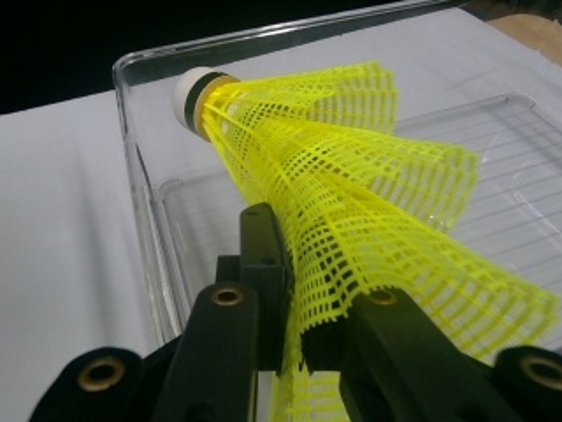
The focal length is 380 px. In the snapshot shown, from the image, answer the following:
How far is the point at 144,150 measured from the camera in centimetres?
22.9

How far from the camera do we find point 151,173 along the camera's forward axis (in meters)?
0.217

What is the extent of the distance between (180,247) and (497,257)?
15.4 centimetres

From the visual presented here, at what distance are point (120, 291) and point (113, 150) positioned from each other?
0.098m

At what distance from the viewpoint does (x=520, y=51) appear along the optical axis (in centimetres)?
31.1

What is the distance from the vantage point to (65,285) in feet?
0.563

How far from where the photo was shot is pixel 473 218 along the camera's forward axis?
0.206 metres

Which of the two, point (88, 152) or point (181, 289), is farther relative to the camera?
point (88, 152)

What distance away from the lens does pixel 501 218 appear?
20.6cm

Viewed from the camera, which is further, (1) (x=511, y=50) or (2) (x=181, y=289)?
(1) (x=511, y=50)

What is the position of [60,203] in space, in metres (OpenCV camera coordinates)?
(-0.122, -0.004, 0.201)

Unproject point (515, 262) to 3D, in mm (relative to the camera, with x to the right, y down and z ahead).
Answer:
(110, 25, 190)

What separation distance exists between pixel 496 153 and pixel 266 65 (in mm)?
168

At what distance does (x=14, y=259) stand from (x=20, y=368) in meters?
0.057

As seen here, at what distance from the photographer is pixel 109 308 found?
0.544ft

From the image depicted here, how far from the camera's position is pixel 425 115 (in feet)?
0.851

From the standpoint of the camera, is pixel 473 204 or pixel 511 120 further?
pixel 511 120

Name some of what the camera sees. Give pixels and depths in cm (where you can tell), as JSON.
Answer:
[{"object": "tray wall", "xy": [141, 218], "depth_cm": 19.2}, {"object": "net skirt", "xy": [369, 210]}]
